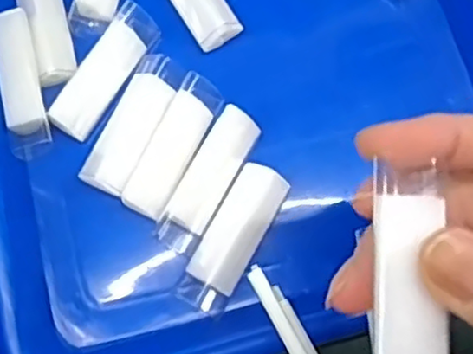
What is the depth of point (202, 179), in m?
0.279
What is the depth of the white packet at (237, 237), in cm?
27.8
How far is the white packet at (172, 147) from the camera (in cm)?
28.9
